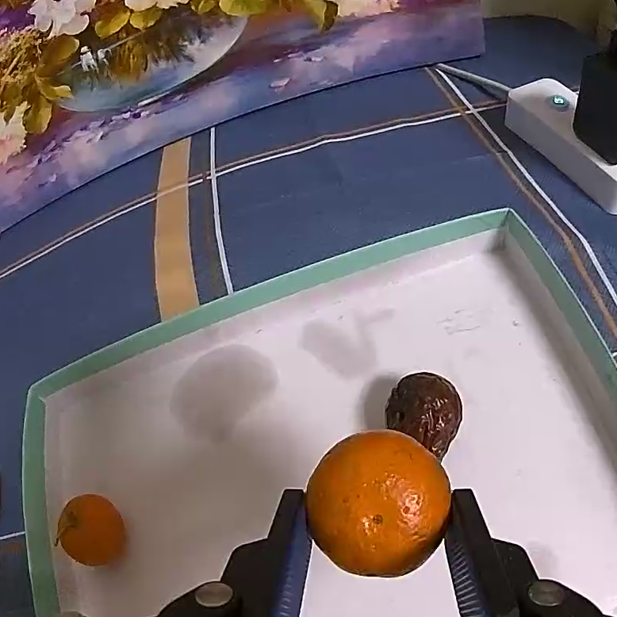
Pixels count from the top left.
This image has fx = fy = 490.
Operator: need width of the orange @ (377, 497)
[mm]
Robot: 33 mm.
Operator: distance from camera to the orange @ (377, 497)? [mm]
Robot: 104 mm.
